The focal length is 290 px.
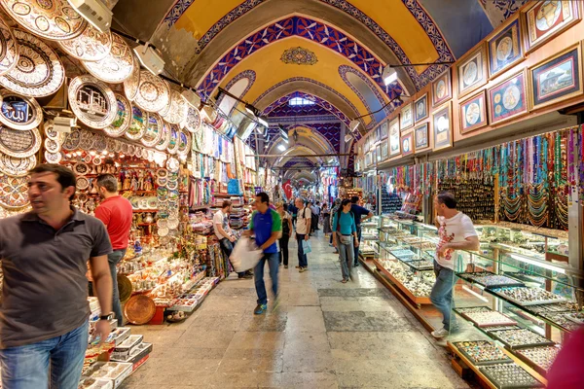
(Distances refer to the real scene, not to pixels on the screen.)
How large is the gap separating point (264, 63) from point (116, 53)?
5175 mm

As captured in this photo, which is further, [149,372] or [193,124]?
[193,124]

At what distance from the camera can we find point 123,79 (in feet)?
10.8

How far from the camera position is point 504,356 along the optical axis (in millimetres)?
2406

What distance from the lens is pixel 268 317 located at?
146 inches

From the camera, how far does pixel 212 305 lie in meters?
4.16

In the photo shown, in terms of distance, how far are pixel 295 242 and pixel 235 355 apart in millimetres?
7580

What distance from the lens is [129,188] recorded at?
5.34 meters

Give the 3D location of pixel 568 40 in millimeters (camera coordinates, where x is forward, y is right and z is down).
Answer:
(2369, 2241, -1248)

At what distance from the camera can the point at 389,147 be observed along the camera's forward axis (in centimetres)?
709

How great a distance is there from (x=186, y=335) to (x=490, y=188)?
4.05 meters

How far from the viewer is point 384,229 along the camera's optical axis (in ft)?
19.2

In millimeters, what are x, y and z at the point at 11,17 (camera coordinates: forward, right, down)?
(2141, -2053, -1299)

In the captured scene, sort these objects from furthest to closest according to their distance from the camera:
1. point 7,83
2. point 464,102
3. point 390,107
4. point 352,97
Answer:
point 352,97, point 390,107, point 464,102, point 7,83

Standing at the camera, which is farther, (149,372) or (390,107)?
(390,107)

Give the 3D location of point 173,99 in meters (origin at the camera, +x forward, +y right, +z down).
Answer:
(4.79, -1.93, -1.55)

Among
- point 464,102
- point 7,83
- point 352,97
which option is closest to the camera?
point 7,83

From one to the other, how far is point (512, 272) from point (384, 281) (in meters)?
2.70

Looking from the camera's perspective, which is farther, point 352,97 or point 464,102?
point 352,97

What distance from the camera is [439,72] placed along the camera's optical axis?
473cm

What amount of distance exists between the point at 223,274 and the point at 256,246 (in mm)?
2144

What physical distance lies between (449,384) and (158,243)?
187 inches

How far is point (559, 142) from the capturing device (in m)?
2.54
